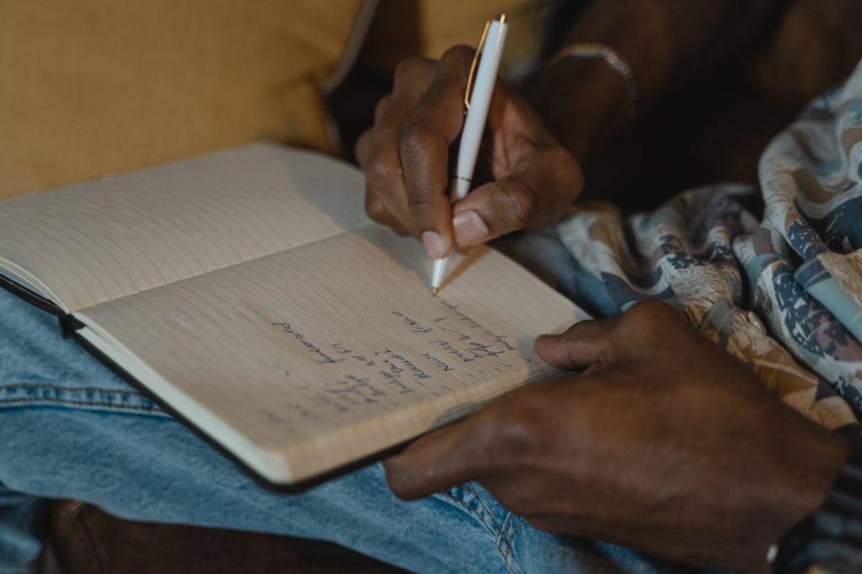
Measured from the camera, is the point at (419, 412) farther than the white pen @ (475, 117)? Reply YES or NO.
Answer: NO.
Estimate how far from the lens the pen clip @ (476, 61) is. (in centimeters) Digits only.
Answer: 55.8
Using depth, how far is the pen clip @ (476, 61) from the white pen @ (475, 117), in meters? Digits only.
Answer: 0.028
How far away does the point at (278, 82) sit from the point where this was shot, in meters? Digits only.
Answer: 0.683
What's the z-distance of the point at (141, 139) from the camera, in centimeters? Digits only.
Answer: 64.2
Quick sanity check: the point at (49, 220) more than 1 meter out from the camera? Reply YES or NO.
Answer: NO.
